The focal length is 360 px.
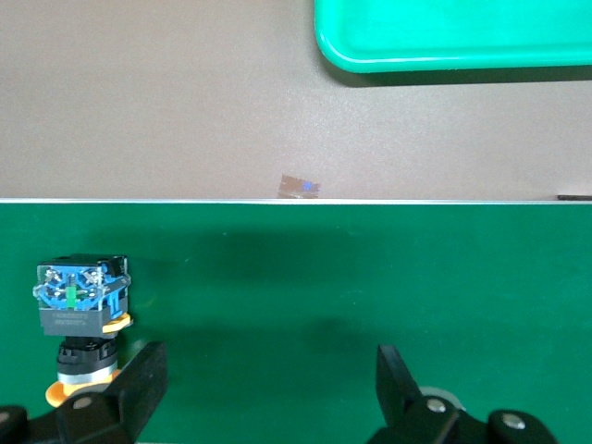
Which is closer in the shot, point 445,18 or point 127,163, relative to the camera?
point 445,18

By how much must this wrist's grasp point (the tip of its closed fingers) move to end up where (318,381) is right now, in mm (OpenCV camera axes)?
(23, 32, 43)

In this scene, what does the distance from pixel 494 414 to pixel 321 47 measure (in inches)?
8.59

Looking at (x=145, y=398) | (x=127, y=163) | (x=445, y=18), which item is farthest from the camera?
(x=127, y=163)

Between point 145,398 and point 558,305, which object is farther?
point 558,305

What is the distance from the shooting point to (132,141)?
269 mm

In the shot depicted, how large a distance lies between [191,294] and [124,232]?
0.172 ft

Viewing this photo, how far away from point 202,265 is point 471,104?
215mm

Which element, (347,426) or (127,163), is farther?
(127,163)

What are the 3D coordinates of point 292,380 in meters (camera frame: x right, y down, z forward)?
(-0.003, 0.092, 0.208)

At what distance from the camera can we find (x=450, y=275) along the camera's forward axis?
0.20m

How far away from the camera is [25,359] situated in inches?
8.46

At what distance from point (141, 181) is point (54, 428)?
0.661 ft

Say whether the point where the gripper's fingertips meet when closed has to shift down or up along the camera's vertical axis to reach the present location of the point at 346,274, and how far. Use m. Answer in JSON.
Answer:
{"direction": "up", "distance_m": 0.031}

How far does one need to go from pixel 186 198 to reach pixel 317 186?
100mm

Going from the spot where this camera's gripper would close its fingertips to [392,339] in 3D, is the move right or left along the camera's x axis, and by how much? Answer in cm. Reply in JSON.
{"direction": "right", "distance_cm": 6.4}

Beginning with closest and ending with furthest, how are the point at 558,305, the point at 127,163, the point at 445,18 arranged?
the point at 558,305 < the point at 445,18 < the point at 127,163

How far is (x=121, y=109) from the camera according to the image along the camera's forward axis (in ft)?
0.88

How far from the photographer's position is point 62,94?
268 millimetres

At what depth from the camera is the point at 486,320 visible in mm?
200

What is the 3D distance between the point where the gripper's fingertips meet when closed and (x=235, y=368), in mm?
58

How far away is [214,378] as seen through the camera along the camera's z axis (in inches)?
8.28

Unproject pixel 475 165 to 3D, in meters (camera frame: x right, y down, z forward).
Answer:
(0.129, -0.043, 0.259)

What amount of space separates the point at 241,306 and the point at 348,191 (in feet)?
0.38

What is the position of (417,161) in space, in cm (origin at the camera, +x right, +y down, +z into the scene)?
(8.7, -4.5, 26.1)

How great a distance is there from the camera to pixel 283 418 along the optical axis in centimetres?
21.0

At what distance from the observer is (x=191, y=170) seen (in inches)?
10.61
